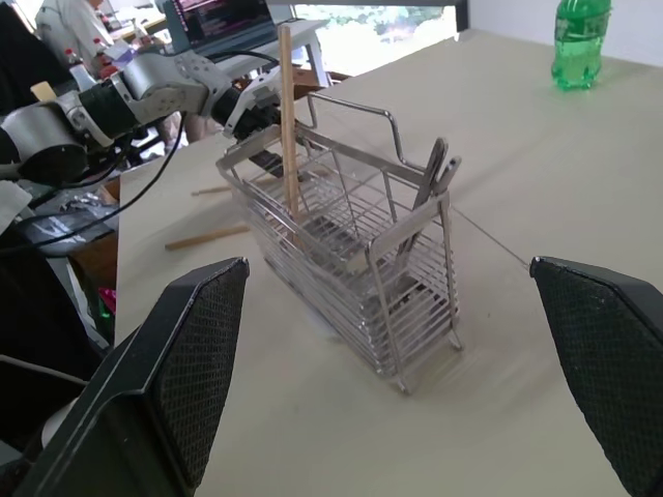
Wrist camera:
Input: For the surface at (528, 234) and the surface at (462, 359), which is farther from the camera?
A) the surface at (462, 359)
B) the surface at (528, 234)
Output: B
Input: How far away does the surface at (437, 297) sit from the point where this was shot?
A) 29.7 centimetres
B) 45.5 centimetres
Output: A
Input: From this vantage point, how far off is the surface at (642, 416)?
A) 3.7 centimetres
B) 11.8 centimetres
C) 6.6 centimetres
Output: C
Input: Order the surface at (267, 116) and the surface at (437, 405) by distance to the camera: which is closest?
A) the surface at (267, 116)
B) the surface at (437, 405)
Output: B
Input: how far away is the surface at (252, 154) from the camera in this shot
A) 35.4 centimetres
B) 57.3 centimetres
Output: A
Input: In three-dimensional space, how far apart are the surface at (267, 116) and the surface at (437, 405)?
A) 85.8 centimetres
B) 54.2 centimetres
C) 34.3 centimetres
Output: C
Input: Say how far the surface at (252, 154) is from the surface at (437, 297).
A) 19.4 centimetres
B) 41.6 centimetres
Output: A
